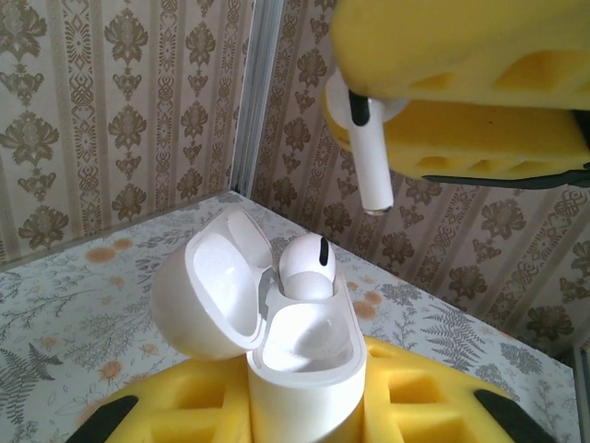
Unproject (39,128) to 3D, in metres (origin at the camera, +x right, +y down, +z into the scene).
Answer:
(-0.345, -0.124, 0.473)

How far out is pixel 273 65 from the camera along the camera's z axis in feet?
2.44

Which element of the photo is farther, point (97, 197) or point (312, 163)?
point (312, 163)

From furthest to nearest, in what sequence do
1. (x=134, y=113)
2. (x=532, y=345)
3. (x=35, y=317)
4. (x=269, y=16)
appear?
(x=269, y=16) > (x=532, y=345) > (x=134, y=113) > (x=35, y=317)

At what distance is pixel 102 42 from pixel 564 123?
1.883ft

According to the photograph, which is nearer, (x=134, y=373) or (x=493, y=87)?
(x=493, y=87)

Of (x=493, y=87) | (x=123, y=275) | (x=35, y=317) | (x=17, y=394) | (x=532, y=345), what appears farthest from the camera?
(x=532, y=345)

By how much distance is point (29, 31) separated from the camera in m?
0.42

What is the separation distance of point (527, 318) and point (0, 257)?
0.84m

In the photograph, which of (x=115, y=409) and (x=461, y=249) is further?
(x=461, y=249)

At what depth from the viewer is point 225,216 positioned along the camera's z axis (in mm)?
84

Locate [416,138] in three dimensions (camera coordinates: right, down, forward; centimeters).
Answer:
(2.7, -1.9, 8.0)

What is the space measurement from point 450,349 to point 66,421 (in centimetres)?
48.3

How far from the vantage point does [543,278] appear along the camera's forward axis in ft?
1.92

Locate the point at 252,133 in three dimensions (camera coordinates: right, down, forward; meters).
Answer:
(-0.103, -0.199, 0.808)

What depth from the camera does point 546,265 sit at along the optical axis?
57.8 centimetres

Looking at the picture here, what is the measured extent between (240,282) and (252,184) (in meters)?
0.82

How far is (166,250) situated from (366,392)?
57.1cm

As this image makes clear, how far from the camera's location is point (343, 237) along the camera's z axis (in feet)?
2.56

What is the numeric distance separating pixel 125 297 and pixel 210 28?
47.3 centimetres

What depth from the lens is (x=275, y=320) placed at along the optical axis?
67mm

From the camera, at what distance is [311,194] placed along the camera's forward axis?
791mm

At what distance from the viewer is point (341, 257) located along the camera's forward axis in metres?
0.68
